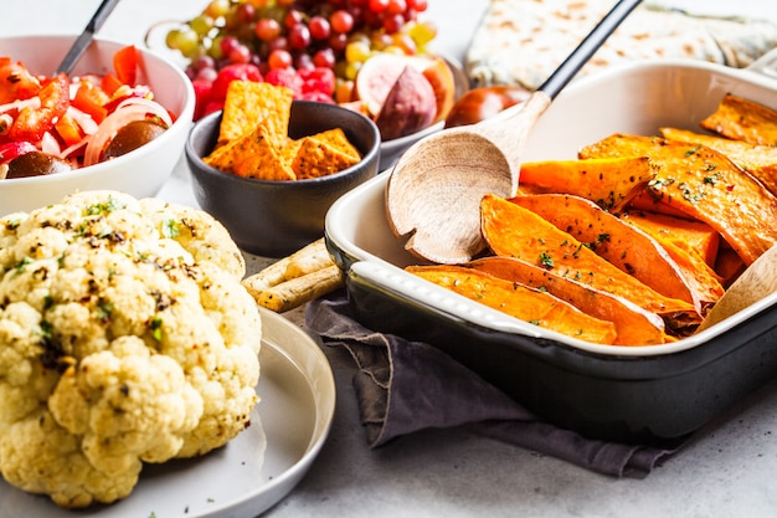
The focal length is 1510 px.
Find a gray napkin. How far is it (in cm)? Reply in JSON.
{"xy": [454, 399], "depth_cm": 84.1}
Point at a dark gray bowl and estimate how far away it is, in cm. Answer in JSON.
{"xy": [279, 200], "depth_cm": 98.8}
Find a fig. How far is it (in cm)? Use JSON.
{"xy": [407, 106], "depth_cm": 112.1}
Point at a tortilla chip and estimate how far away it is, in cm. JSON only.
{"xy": [255, 109], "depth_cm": 106.1}
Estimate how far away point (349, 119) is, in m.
1.067
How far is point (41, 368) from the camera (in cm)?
77.2
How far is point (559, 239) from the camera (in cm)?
91.1
